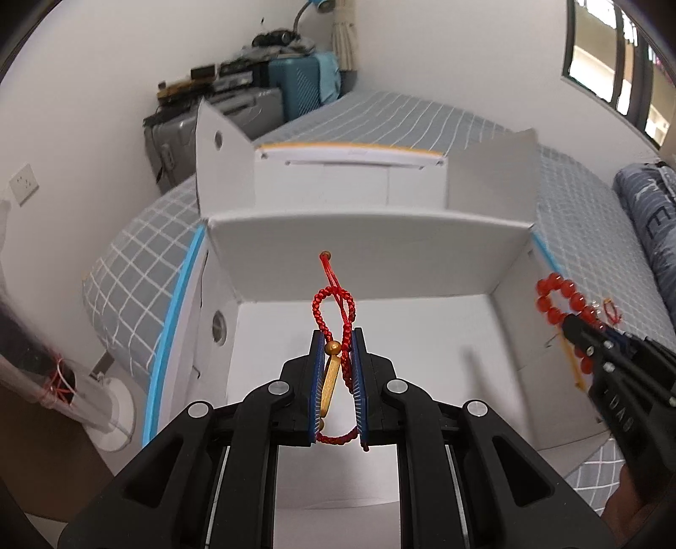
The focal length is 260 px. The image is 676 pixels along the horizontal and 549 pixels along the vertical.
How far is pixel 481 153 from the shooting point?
312 mm

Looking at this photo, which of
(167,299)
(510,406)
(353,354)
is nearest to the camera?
(353,354)

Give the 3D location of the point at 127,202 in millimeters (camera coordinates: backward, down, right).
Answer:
(-626, -246, -690)

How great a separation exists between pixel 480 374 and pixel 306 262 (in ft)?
0.73

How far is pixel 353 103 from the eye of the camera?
35.16 inches

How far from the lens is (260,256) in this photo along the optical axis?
23.5 centimetres

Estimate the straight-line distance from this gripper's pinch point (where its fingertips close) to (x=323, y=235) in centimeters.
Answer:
11.7

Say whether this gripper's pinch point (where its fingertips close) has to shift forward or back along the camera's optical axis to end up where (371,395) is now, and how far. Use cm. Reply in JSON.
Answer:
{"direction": "back", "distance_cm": 5.7}

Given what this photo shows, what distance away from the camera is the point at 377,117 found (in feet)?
2.69

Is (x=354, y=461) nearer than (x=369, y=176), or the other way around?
(x=354, y=461)

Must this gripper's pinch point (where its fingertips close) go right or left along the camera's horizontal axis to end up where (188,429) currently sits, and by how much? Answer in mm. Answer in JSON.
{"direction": "left", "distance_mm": 39}

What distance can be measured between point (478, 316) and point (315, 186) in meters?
0.32

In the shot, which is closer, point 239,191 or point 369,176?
point 239,191

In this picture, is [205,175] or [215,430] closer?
[215,430]

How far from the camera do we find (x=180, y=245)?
342 mm

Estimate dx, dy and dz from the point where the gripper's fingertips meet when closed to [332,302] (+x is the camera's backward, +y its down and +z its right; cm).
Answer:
(-16.6, -0.6, -0.5)

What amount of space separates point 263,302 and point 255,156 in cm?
25.8

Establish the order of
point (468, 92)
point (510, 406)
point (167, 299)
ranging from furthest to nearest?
1. point (468, 92)
2. point (167, 299)
3. point (510, 406)

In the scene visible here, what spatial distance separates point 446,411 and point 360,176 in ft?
1.34

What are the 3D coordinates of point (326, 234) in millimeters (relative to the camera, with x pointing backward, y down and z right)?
(-222, -37, -8)

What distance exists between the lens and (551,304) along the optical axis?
0.15m

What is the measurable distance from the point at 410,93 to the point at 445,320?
1.17 meters

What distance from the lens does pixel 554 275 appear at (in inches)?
5.66

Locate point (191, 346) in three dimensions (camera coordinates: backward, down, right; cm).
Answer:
(-16.2, 4.9, -10.4)

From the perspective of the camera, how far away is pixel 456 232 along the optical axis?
22.8 centimetres

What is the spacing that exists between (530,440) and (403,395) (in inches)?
10.44

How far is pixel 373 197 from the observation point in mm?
425
